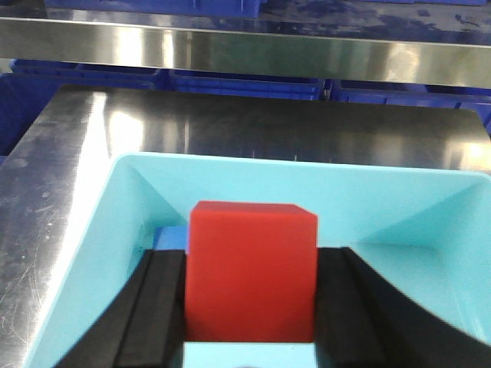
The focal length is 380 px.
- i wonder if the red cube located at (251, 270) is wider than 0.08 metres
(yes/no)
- No
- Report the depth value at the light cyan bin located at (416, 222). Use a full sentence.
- The photo places the light cyan bin located at (416, 222) at a depth of 0.360 metres.
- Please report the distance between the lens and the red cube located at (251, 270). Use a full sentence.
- The depth of the red cube located at (251, 270) is 0.100 metres.
